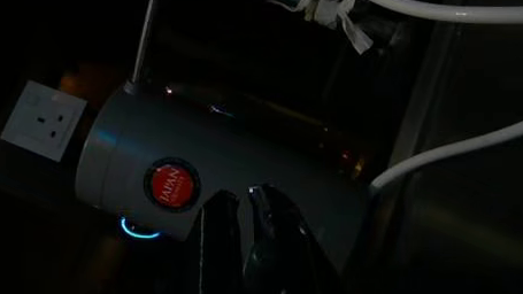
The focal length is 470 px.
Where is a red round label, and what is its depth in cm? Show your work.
Pixel: (174, 184)
Opposite edges: (172, 163), (172, 207)
Apparent size = 207 - 163 = 44 px
True size ~ 3.7 cm
Depth = focal length * true size / apparent size = 470 * 3.7 / 44 = 39.5 cm
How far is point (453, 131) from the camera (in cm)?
41.3
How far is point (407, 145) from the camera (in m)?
0.426
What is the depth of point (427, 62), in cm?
45.2
